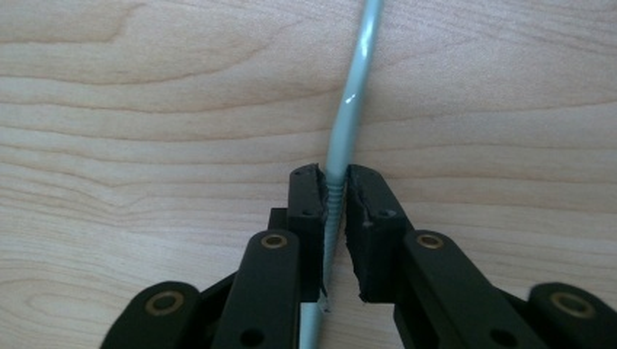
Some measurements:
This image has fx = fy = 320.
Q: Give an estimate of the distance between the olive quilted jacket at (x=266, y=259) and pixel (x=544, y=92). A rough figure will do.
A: No olive quilted jacket in view
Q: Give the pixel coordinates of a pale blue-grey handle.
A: (x=357, y=87)
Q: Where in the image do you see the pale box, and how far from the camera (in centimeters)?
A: No pale box visible
